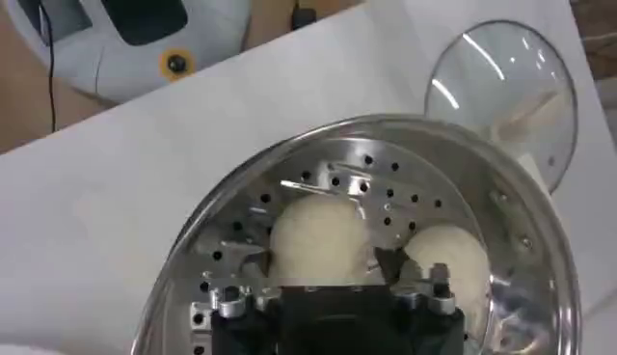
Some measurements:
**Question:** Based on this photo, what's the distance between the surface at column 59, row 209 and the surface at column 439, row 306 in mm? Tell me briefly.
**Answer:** Just about 375 millimetres.

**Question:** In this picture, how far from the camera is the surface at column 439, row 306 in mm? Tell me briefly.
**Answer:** 126 millimetres.

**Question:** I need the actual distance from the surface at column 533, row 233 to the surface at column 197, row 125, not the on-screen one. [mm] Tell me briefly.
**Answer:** Straight line: 342 millimetres.

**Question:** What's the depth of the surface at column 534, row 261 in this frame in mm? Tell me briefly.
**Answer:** 246 millimetres, roughly.

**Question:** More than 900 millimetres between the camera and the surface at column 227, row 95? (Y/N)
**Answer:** N

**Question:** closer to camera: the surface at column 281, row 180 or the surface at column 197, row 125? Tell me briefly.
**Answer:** The surface at column 281, row 180, it seems.

